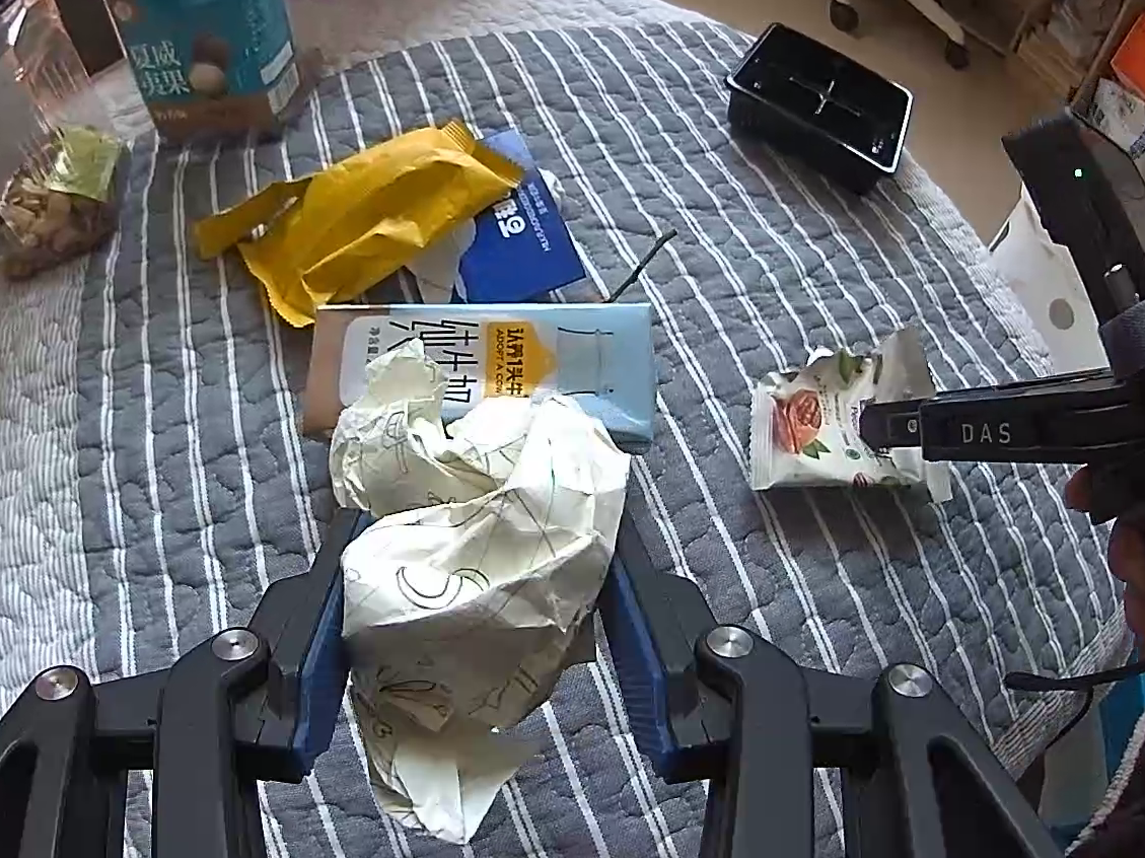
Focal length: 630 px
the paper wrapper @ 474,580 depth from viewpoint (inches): 3.6
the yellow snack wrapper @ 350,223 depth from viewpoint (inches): 10.2
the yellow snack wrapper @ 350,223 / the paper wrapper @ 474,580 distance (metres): 0.199
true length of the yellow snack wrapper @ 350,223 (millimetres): 122
